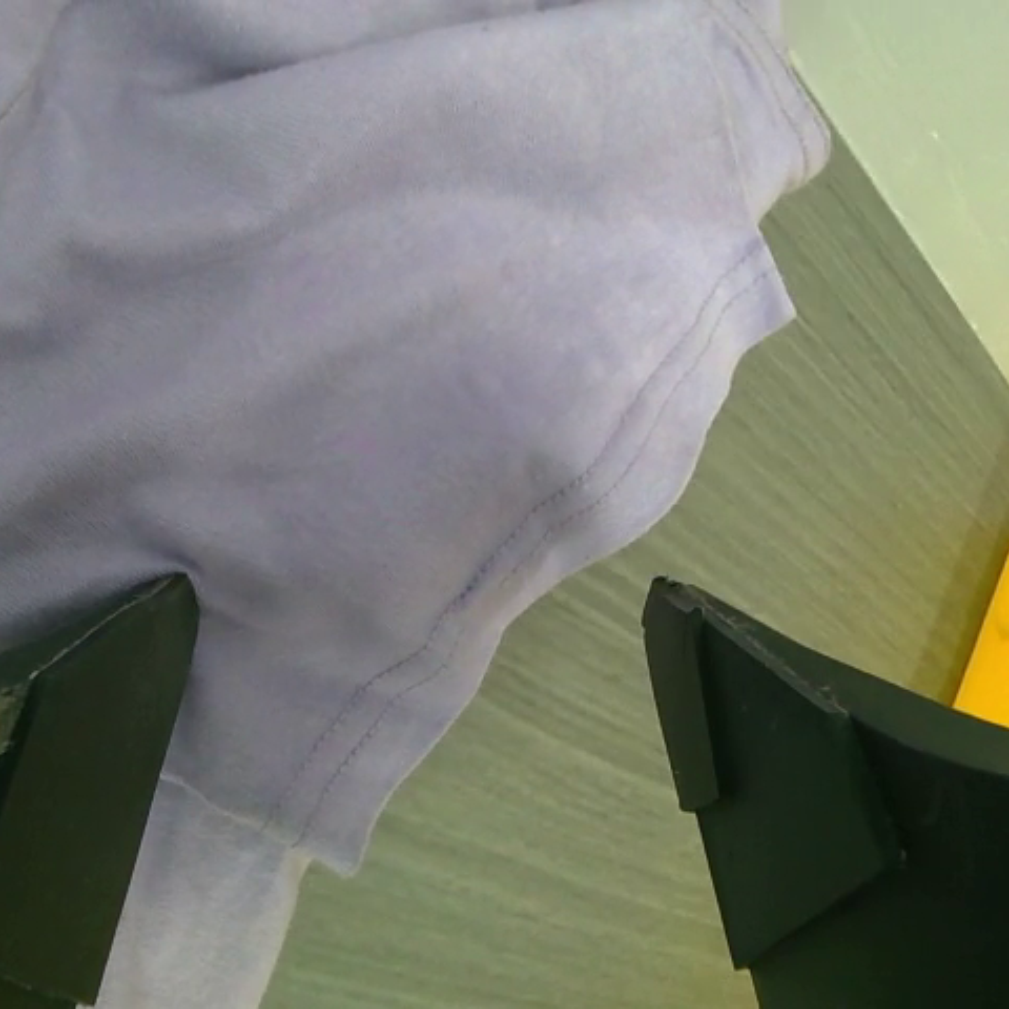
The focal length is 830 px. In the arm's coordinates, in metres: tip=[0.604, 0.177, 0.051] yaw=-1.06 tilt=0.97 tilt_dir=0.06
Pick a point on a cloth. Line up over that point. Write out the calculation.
Cloth: pixel (349, 314)
Where the gripper would land: (397, 598)
Offset right in the image ≈ -0.010 m
Offset up in the image ≈ 0.052 m
Image right, in the arm's axes = (cos(yaw), sin(yaw)) = (cos(-1.06), sin(-1.06)) = (0.489, -0.872)
Image up, in the arm's axes = (-sin(yaw), cos(yaw)) = (0.872, 0.489)
Move = offset right × image right + offset up × image up = -0.010 × (0.489, -0.872) + 0.052 × (0.872, 0.489) = (0.040, 0.034) m
New position = tip + move = (0.604, 0.177) + (0.040, 0.034) = (0.644, 0.211) m
Length of the move = √(0.040² + 0.034²) = 0.052 m
Lined up before the move (within 0.02 m)? 0.052 ≥ 0.02, so no
